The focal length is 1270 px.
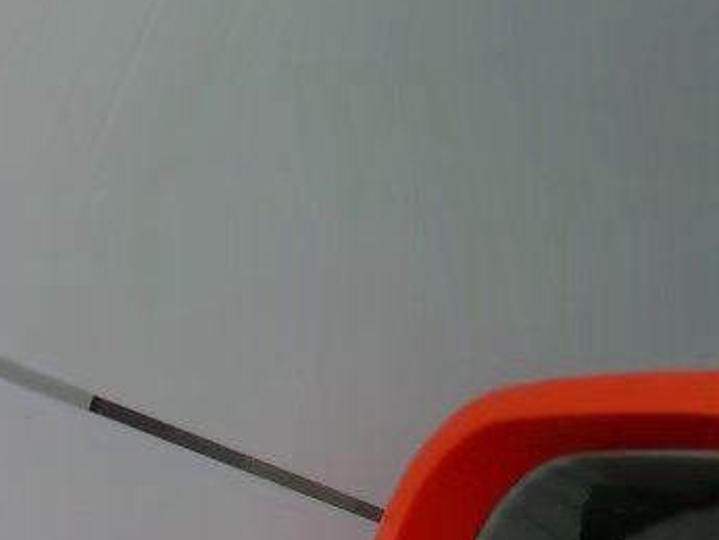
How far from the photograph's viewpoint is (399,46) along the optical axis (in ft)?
1.22

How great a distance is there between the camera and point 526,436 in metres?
0.31

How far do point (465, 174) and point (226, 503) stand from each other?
116mm

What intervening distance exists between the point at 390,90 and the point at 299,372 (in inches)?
3.39

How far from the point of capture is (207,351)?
357mm

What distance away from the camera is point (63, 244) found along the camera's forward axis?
1.164ft

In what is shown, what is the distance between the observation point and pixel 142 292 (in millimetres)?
356

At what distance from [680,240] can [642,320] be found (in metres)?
0.03

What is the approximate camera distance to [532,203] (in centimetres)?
37.2

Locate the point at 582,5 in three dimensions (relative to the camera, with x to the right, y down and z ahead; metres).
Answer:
(0.065, -0.078, 0.374)

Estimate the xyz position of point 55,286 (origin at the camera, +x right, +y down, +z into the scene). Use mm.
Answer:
(-85, 5, 354)

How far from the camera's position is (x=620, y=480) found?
0.30 meters

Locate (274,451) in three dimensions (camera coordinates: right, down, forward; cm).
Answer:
(-2.4, 5.1, 36.2)

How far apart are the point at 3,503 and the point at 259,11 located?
0.16 meters

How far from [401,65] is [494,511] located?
13.4cm

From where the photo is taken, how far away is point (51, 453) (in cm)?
34.4

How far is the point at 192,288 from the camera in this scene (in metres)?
0.36

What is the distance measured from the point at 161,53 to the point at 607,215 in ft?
0.45
